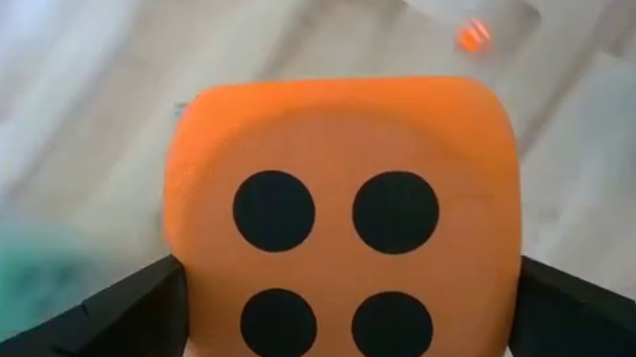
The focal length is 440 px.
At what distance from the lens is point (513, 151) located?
90mm

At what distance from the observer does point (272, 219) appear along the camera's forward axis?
9.1cm

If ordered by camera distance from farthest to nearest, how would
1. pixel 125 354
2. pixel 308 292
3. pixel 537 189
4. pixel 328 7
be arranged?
pixel 328 7, pixel 537 189, pixel 308 292, pixel 125 354

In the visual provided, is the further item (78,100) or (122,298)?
(78,100)

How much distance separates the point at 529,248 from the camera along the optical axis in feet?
0.905

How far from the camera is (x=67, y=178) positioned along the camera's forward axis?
29.4 centimetres

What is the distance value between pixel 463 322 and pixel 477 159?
3.4cm

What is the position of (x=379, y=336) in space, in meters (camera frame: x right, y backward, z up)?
(0.013, -0.092, -0.034)

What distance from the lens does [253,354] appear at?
0.094m

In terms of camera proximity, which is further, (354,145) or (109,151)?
(109,151)

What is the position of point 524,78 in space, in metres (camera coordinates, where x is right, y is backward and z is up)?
(0.136, -0.290, 0.066)

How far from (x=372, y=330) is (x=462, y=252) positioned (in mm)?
25

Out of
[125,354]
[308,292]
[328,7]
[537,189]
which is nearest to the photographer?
[125,354]

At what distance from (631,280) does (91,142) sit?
1.194 ft

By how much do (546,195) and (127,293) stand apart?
0.891 ft

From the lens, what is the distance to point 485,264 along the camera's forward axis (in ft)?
0.293

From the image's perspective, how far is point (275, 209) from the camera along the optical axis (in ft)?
0.297

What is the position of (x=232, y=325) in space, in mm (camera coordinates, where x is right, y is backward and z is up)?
(-19, -94, -32)

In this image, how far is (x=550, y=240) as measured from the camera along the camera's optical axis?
27.6cm

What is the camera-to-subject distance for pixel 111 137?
29.6 cm

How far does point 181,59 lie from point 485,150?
0.261m

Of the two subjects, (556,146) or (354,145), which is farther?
(556,146)
